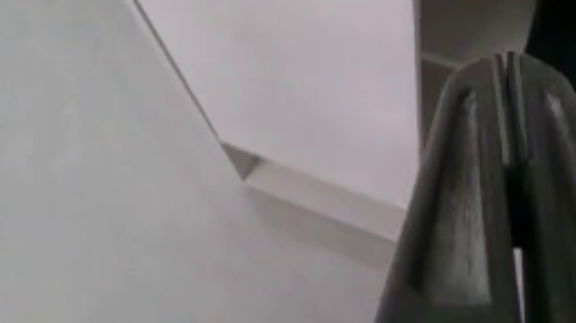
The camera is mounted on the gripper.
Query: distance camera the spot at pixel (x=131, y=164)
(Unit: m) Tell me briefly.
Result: 1.158 m or so.
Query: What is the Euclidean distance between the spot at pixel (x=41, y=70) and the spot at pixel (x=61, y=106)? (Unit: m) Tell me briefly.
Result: Looks like 0.075 m.
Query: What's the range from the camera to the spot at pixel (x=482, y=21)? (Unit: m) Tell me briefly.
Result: It's about 0.694 m away.
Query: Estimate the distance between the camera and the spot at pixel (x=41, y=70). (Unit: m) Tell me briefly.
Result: It's about 1.245 m away.
